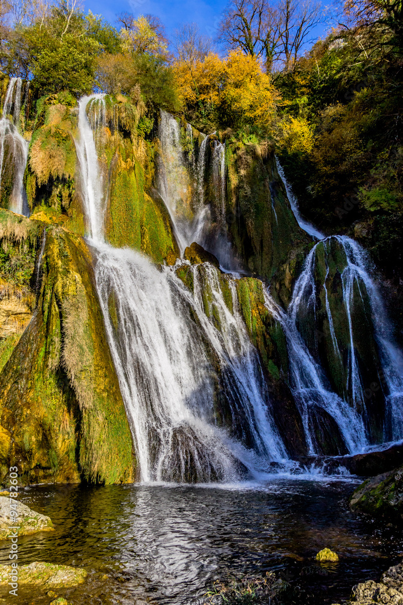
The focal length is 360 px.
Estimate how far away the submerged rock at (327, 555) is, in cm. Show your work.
Opposite edges: (314, 558), (339, 558)
Physical size ≈ 25.3 cm
Apparent size = 339 - 314 = 25 px
Distance = focal length * physical size / apparent size = 360 * 25.3 / 25 = 364.3 cm
